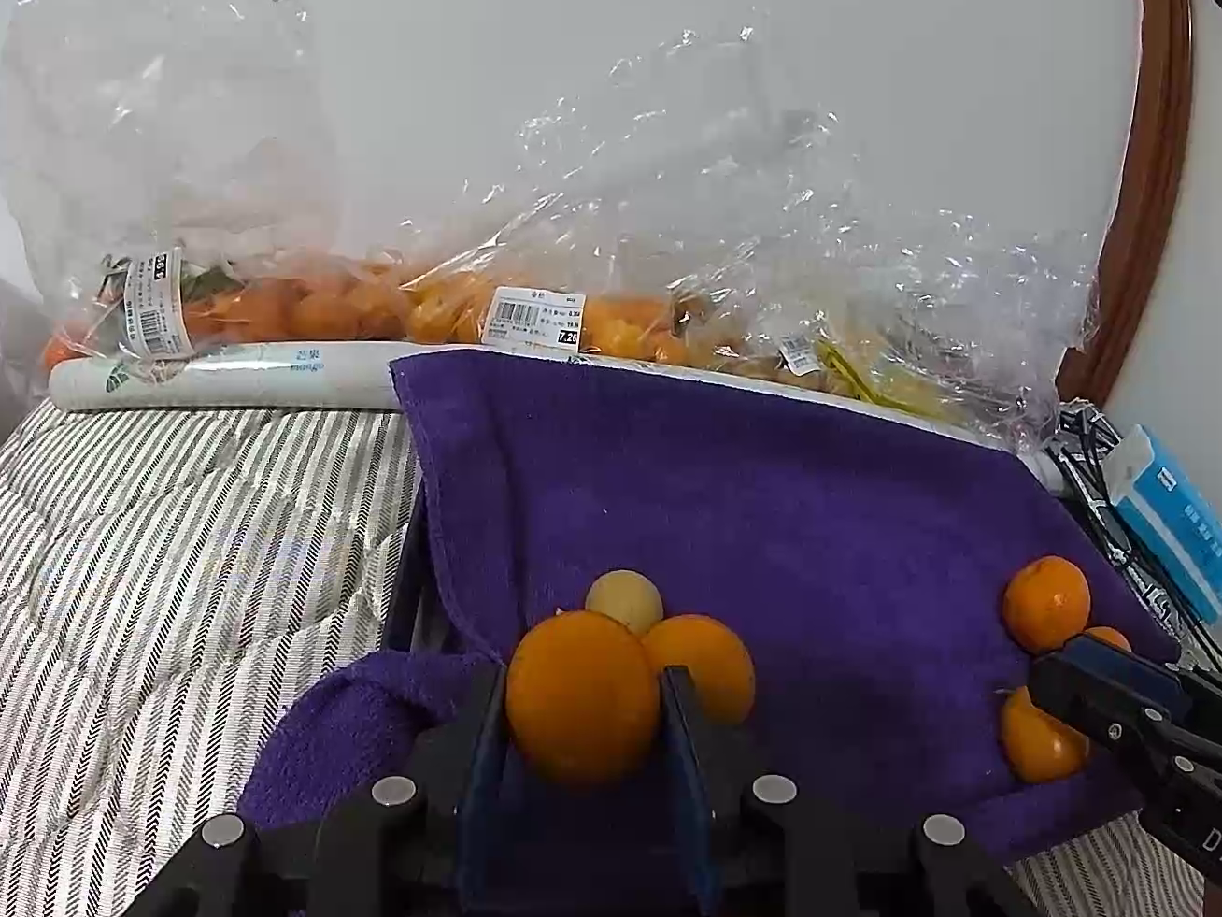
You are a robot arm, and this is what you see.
Input: Suppose a sound pulse were emitted from the camera. Which would it hit later, the small pale yellow fruit at (624, 596) or the large orange at (582, 689)?
Output: the small pale yellow fruit
Input: If you set aside whichever of the large orange at (582, 689) and the small pale yellow fruit at (624, 596) is farther from the camera, is the small pale yellow fruit at (624, 596) what remains?
Output: no
